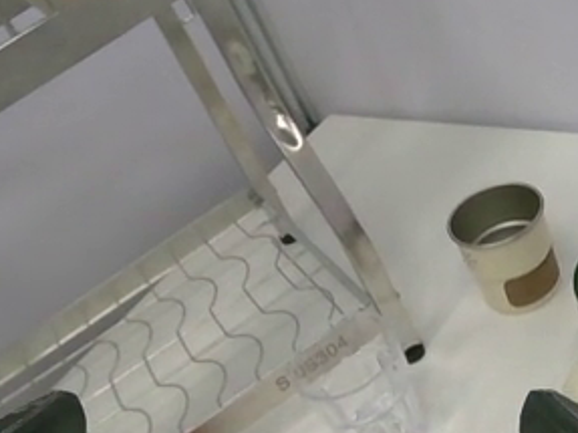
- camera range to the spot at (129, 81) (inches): 37.2
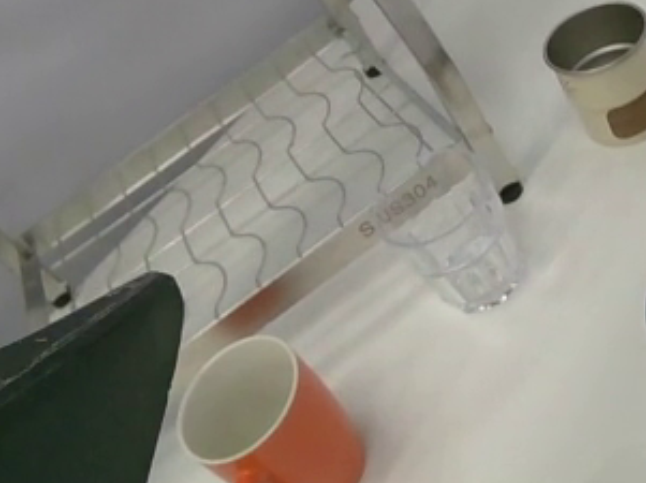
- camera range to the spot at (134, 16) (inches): 34.7
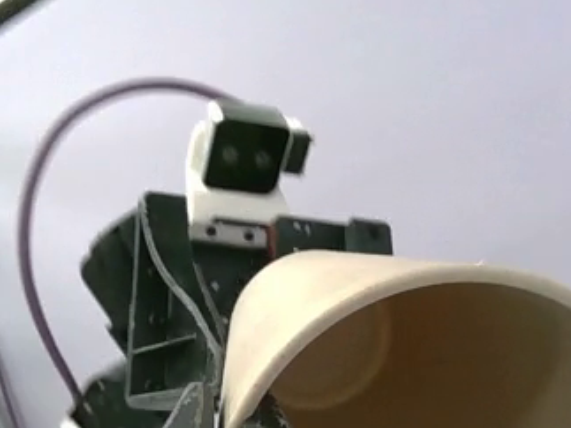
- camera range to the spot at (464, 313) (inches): 7.1
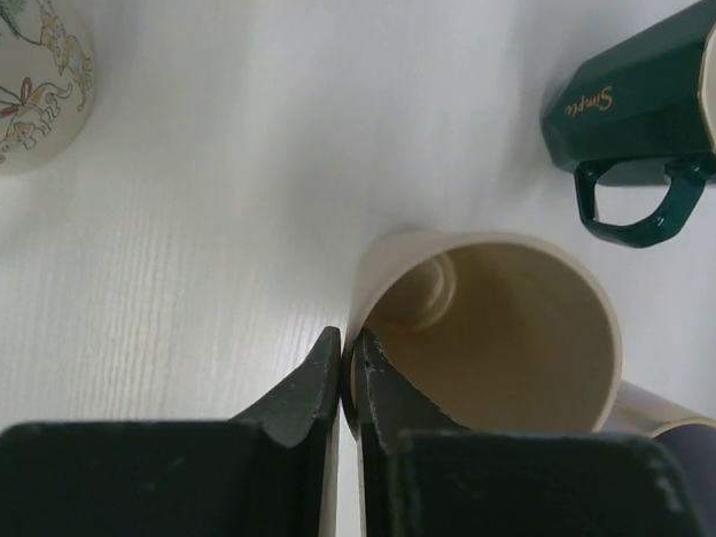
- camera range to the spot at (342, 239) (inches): 10.0
